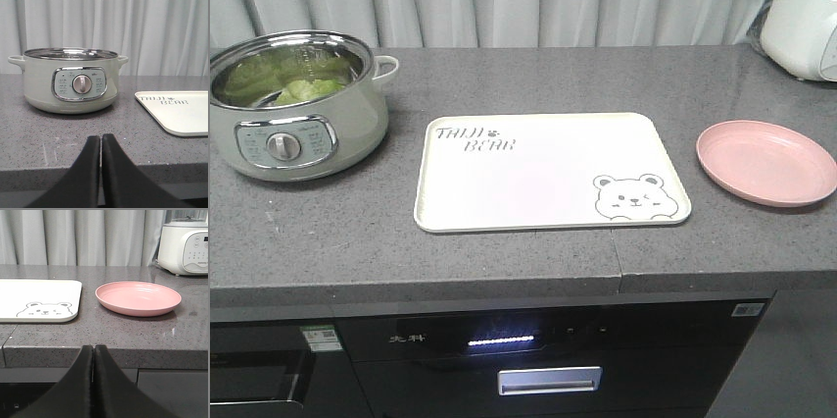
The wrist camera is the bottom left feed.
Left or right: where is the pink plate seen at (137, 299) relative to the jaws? right
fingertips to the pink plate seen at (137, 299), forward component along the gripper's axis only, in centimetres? 40.1
